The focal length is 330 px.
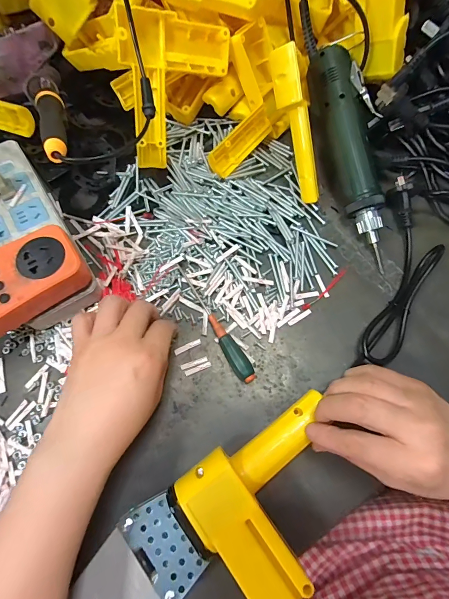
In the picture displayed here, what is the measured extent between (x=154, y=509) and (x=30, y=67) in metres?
0.50

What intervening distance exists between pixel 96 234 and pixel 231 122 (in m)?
0.22

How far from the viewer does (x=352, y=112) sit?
0.35 metres

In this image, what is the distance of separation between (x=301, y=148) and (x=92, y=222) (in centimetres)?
24.7

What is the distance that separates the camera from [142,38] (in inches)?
13.46

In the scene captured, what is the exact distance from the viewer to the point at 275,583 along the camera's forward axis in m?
0.23

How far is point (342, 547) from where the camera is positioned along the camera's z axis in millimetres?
317

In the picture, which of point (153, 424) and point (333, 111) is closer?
point (153, 424)

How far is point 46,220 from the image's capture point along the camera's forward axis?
351 mm

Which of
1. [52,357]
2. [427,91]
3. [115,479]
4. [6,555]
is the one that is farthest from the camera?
[427,91]

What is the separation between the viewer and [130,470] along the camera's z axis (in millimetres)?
297

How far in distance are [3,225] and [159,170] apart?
180mm

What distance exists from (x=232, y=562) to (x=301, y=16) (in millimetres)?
533

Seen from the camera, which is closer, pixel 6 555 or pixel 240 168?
pixel 6 555

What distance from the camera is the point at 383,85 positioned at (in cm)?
34.6

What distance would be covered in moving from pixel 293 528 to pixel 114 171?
1.362 feet

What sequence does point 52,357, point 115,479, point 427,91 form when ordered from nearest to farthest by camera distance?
point 115,479
point 52,357
point 427,91

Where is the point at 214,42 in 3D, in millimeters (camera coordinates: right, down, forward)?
(-11, -284, 361)

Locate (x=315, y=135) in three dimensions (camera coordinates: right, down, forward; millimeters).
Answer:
(109, -197, 393)

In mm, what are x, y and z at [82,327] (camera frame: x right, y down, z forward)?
(-122, 24, 280)

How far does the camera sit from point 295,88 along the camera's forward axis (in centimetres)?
31.0

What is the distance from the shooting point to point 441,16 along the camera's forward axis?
344mm

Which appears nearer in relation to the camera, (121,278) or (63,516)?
(63,516)
